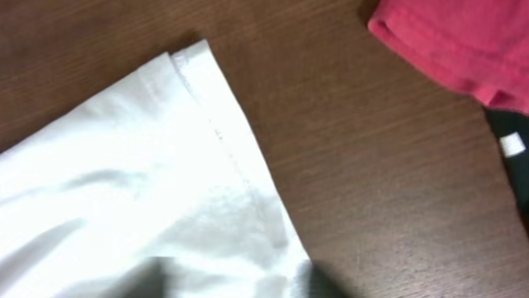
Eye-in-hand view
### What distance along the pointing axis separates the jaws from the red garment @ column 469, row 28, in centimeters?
11.2 cm.

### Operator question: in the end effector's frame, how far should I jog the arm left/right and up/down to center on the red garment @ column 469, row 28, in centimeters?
12.5 cm right, 6.3 cm up.

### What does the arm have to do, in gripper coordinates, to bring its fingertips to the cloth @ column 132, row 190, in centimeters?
6.4 cm left, 2.9 cm down, 9.7 cm forward.

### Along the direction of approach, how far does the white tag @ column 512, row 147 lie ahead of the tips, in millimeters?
96 mm.

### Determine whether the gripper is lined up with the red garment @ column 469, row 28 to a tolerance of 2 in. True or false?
False.

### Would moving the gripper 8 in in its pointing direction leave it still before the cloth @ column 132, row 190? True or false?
False.

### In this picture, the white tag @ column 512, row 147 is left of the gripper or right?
Right.

